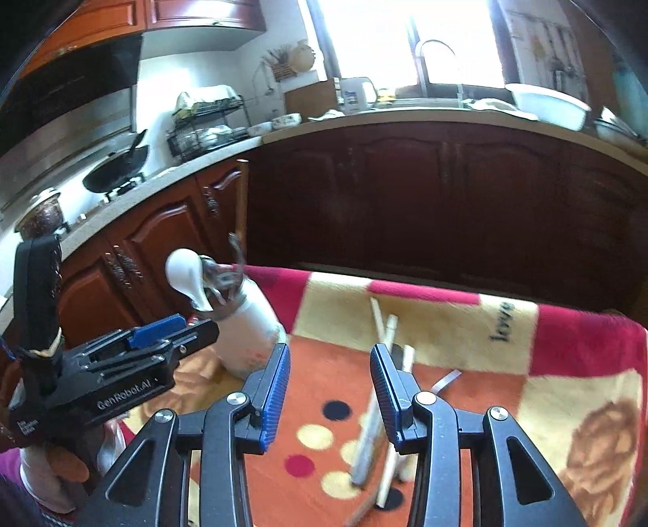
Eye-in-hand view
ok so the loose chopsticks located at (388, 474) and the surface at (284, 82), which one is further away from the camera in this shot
The surface at (284, 82)
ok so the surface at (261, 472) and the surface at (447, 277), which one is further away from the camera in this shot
The surface at (447, 277)
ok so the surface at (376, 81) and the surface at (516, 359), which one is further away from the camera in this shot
The surface at (376, 81)
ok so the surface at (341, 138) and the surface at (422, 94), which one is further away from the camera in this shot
The surface at (422, 94)
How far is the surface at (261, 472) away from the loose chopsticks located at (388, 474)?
5.6 inches
